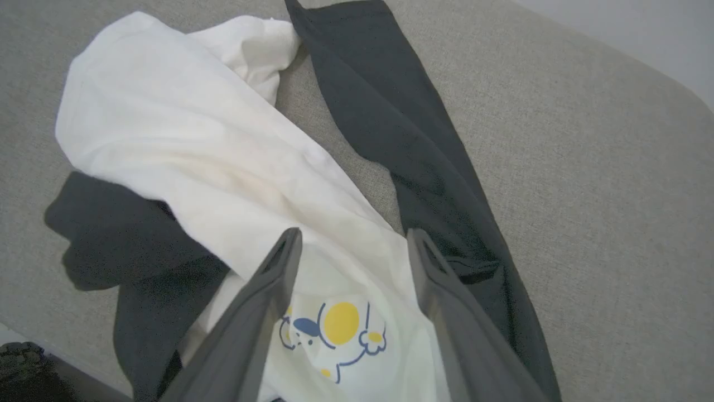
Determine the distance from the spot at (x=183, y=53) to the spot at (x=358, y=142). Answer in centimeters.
About 13.2 centimeters

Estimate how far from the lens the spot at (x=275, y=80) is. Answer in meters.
About 0.219 meters

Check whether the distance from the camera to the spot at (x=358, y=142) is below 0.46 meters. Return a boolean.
True

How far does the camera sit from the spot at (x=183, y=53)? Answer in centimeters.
About 17.9 centimeters

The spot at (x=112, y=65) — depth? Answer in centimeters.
About 17.1 centimeters

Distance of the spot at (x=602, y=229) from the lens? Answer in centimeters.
About 22.2 centimeters

